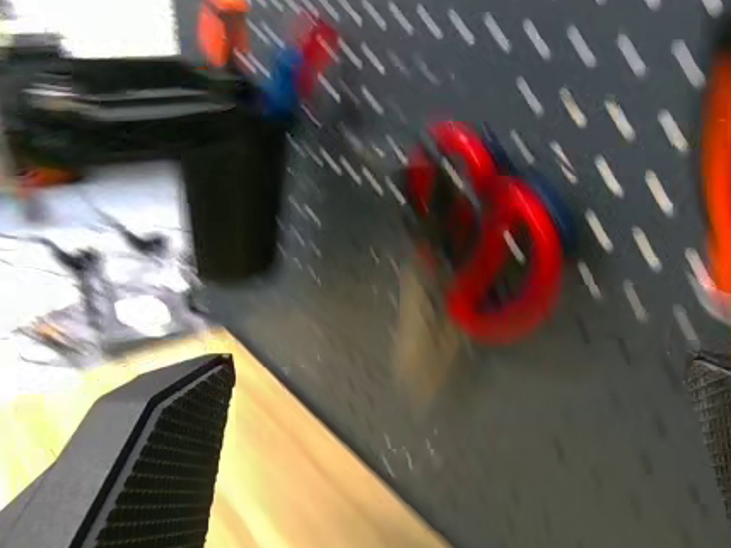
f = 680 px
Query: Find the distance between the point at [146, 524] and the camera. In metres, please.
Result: 0.071 metres
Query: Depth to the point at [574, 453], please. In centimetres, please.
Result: 29.6 centimetres
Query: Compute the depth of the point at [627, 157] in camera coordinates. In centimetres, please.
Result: 22.1 centimetres
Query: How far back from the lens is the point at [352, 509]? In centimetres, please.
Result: 46.1 centimetres
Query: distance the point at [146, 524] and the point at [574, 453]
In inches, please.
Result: 10.2 inches
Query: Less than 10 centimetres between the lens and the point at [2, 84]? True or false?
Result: false
